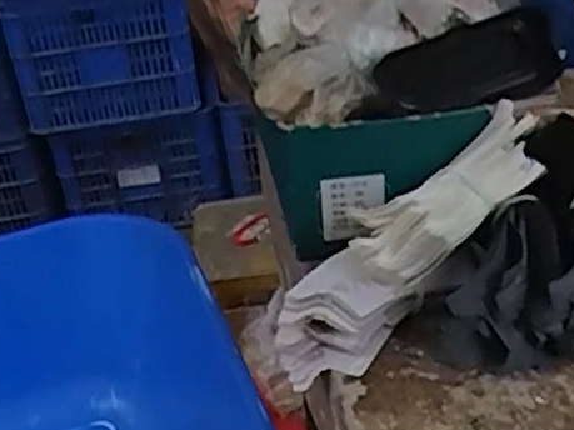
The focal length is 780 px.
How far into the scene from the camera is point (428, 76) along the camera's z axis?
492 mm

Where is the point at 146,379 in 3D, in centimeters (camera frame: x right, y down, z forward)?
(-13.6, 16.0, 75.3)

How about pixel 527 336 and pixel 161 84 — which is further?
pixel 161 84

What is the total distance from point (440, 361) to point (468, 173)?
10.8 cm

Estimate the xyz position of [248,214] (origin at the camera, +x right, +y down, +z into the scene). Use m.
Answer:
(-0.066, -0.001, 1.326)

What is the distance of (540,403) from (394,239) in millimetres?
111

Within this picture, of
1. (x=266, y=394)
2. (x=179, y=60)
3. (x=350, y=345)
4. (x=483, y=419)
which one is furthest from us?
(x=179, y=60)

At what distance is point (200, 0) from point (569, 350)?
1861mm

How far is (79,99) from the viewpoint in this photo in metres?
1.987

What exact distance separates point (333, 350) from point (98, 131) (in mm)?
1580

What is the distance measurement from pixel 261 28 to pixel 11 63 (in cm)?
163.2

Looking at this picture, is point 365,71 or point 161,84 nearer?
point 365,71

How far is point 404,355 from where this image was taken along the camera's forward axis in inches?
17.08

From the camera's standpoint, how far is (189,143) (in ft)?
6.652

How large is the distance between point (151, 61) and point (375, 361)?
5.364 ft

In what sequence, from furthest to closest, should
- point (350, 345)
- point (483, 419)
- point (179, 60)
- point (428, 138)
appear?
1. point (179, 60)
2. point (428, 138)
3. point (350, 345)
4. point (483, 419)

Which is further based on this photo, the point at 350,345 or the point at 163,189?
the point at 163,189

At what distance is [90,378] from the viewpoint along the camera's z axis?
78.1 cm

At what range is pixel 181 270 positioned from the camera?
701mm

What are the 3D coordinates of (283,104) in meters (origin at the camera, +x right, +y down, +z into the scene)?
(-0.002, -0.071, 0.497)

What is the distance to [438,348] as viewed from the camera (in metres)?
0.438

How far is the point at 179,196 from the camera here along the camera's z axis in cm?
211.0

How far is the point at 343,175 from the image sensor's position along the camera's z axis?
1.629 feet
